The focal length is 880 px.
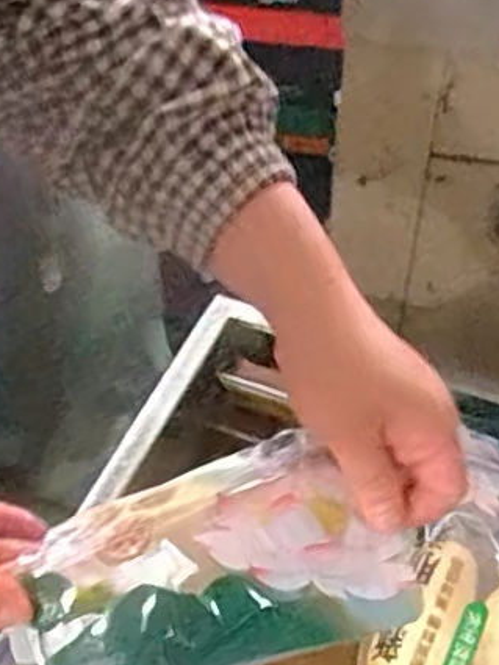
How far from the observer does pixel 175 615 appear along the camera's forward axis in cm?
38.3

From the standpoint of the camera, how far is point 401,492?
1.277ft

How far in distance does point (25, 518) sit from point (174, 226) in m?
0.170

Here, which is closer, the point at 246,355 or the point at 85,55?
the point at 85,55

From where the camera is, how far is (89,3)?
0.392 meters

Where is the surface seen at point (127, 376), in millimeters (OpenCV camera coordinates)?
(-197, 73, 1432)

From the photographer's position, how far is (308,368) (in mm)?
392

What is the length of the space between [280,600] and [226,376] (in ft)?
0.881

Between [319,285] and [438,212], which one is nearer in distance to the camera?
[319,285]

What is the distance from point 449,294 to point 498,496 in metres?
0.185

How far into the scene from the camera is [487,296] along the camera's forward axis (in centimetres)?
68.0

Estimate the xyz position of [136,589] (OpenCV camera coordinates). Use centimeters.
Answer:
(-5.2, 11.8, 39.2)

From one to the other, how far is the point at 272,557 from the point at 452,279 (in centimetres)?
35.4

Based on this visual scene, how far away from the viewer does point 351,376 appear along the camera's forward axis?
38.4cm

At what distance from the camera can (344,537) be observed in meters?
0.384

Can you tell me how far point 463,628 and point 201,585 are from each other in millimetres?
181

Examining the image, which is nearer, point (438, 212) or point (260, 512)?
point (260, 512)

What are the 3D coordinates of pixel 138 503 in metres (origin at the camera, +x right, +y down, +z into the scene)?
(-0.055, 0.084, 0.425)

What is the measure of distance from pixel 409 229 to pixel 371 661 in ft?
1.029

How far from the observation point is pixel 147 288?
1464 millimetres

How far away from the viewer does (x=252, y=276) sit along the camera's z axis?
41.5 centimetres
